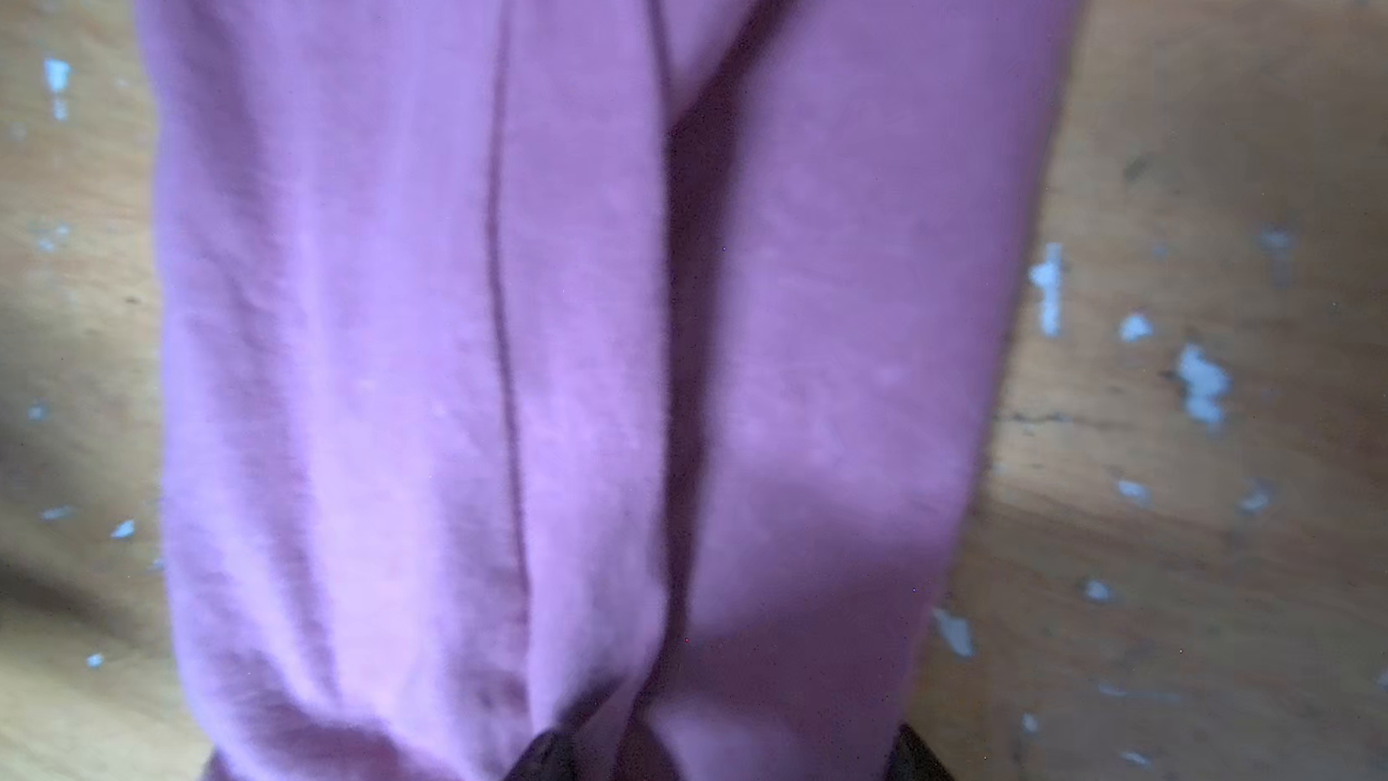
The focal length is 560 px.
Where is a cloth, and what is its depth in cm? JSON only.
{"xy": [593, 214], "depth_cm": 7.8}
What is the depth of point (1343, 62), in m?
0.074
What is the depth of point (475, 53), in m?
0.079
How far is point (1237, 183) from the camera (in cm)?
7.8
